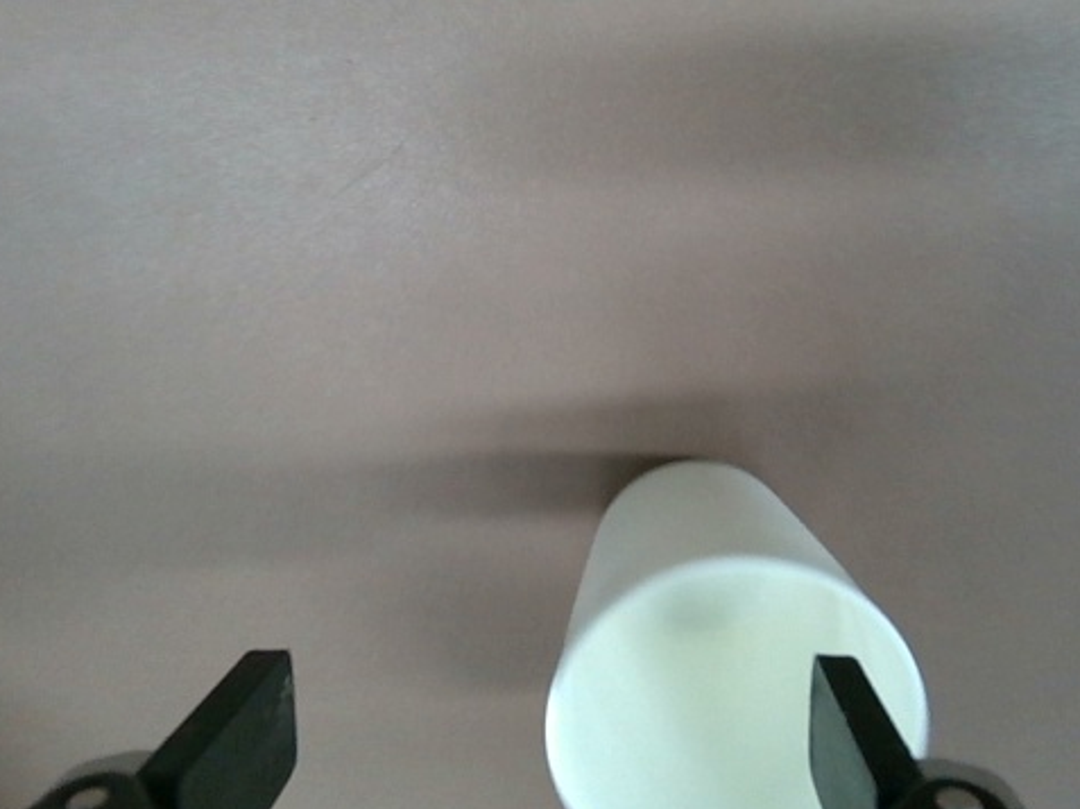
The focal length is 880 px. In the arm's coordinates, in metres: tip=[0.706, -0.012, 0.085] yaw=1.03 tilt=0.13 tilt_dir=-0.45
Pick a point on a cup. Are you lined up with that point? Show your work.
Cup: at (703, 780)
Going straight down, the gripper lands at: (553, 688)
Offset right in the image ≈ 0.031 m
Offset up in the image ≈ -0.032 m
Image right, in the arm's axes = (cos(yaw), sin(yaw)) = (cos(1.03), sin(1.03)) = (0.515, 0.857)
Image up, in the arm's axes = (-sin(yaw), cos(yaw)) = (-0.857, 0.515)
Move = offset right · image right + offset up · image up = 0.031 · (0.515, 0.857) + (-0.032) · (-0.857, 0.515) = (0.043, 0.010) m
Goal = tip + move = (0.706, -0.012) + (0.043, 0.010) = (0.749, -0.002) m
Distance to move = √(0.043² + 0.010²) = 0.044 m
Lined up (within 0.02 m)? 0.044 ≥ 0.02, so no
